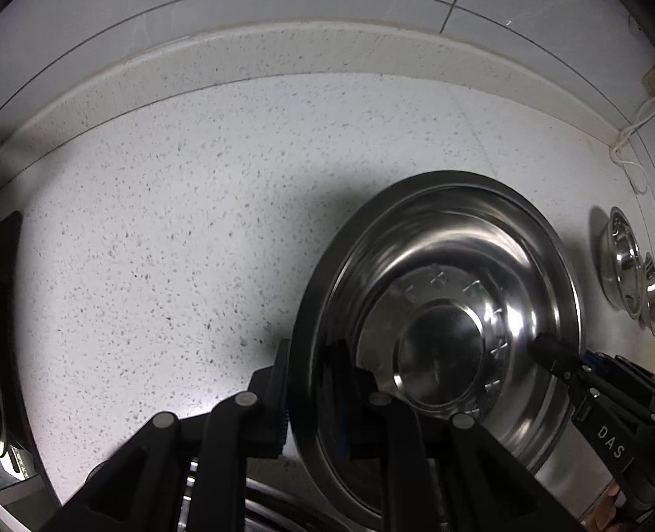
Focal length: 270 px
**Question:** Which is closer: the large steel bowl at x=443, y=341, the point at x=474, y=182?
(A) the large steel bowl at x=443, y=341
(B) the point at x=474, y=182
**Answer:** B

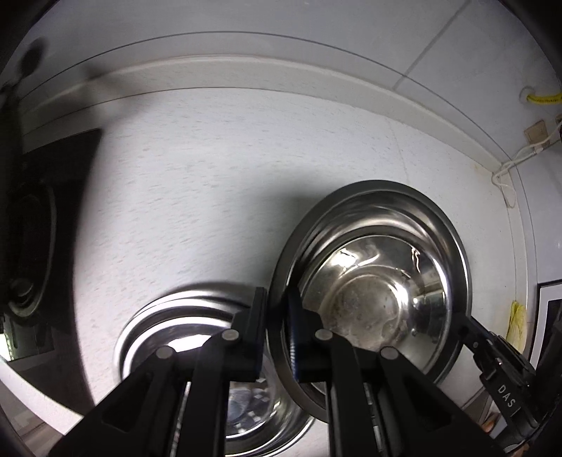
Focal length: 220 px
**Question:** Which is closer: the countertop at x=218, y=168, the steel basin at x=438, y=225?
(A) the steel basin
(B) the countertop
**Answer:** A

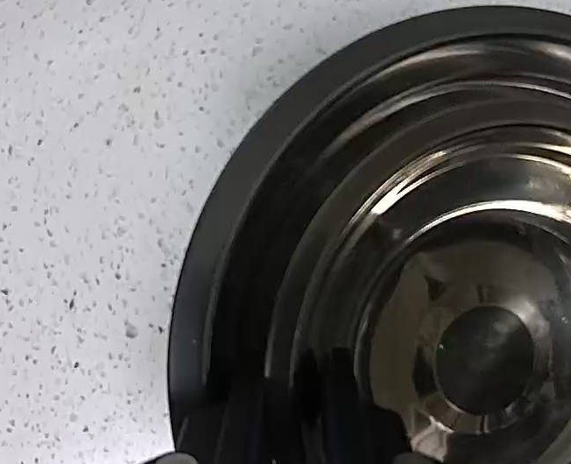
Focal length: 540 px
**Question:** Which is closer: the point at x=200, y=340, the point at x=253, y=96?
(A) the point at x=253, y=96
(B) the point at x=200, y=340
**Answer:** B

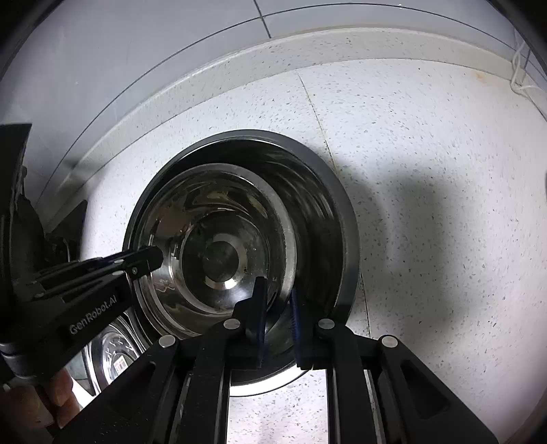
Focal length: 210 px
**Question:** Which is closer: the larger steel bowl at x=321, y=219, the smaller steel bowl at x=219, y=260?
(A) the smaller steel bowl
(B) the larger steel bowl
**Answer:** B

